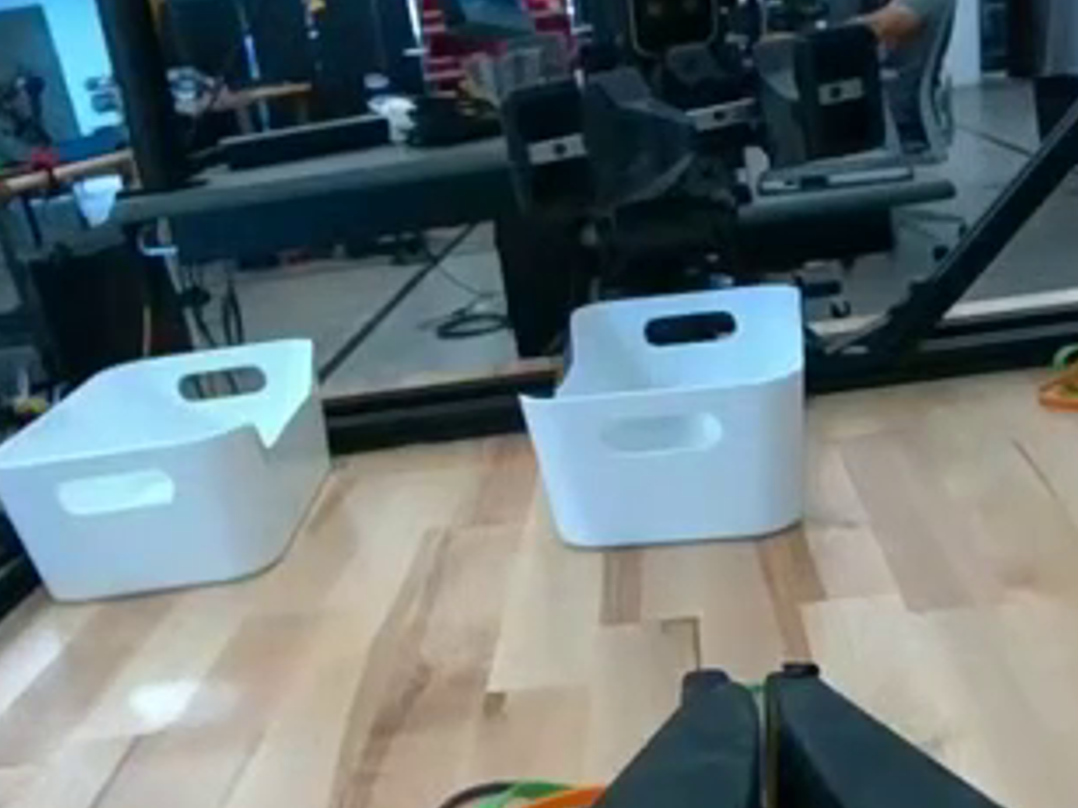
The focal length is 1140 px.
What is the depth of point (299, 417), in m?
0.666
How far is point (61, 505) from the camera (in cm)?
56.4
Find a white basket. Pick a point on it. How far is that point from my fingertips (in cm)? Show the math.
Where the fingertips would meet: at (762, 720), depth ≈ 11.0 cm
White basket: at (666, 428), depth ≈ 53.5 cm
Forward = object depth − fingertip depth = 53.5 − 11.0 = 42.5 cm
Right of the fingertips ≈ -0.5 cm
Down from the fingertips ≈ -6.3 cm
Total distance = √(forward² + right² + down²) = √(42.5² + (-0.5)² + (-6.3)²) = 43.0 cm
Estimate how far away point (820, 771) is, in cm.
8.3
